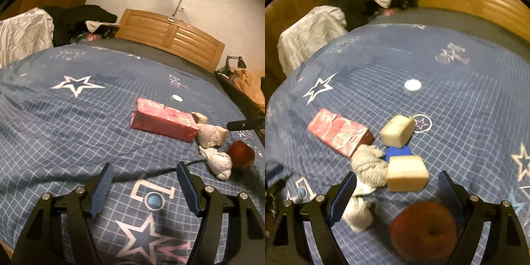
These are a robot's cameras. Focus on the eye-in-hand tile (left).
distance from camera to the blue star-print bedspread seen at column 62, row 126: 19.0 cm
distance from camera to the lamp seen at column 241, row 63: 89.5 cm
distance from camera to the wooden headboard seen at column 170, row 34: 124.1 cm
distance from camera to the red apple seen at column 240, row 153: 19.6 cm
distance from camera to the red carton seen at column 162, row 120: 21.7 cm
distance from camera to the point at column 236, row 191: 16.8 cm
